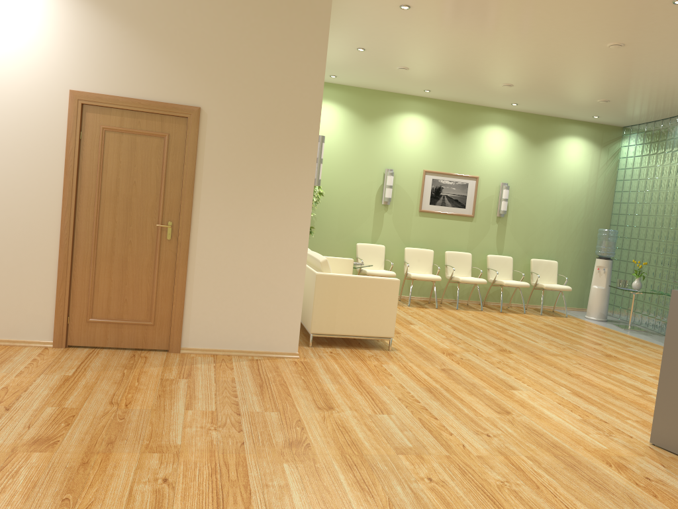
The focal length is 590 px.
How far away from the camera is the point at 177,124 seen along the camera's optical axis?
16.3 ft

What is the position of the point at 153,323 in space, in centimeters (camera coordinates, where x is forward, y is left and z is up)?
(506, 160, -60)

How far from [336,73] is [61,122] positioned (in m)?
4.73

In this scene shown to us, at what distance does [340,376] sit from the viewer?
4907 mm

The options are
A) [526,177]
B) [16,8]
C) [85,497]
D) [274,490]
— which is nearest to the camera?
[85,497]

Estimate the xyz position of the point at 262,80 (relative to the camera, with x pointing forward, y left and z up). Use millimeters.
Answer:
(5058, 659, 1497)

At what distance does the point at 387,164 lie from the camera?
9.60 m

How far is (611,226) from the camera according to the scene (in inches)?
415

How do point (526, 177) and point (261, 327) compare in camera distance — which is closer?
point (261, 327)

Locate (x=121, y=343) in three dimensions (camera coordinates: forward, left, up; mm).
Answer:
(5026, 1862, -762)

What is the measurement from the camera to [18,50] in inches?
182

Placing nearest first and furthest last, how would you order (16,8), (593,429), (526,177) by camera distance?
(593,429) → (16,8) → (526,177)

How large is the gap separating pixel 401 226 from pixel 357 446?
6.53m

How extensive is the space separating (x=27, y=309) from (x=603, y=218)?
30.7ft

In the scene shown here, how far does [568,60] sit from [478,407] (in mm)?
4398

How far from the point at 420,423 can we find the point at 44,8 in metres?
4.28

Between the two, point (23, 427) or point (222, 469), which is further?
point (23, 427)

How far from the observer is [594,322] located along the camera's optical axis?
9443mm

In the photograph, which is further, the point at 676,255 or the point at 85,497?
the point at 676,255

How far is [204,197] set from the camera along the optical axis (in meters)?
5.05

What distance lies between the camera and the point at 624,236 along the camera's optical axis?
10.2 m

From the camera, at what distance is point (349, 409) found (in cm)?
413

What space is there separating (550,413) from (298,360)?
2.15 m
